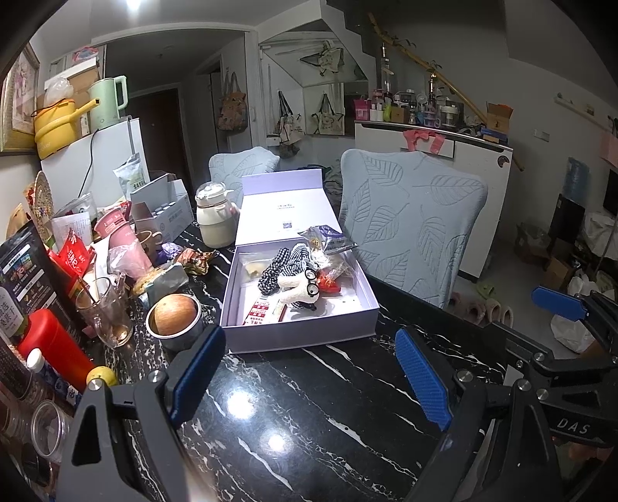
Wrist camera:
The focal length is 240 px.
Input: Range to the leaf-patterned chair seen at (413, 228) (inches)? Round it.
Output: 24
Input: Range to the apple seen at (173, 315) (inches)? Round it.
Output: 12
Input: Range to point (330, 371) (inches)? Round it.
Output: 12
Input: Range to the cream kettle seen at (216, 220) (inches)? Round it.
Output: 21
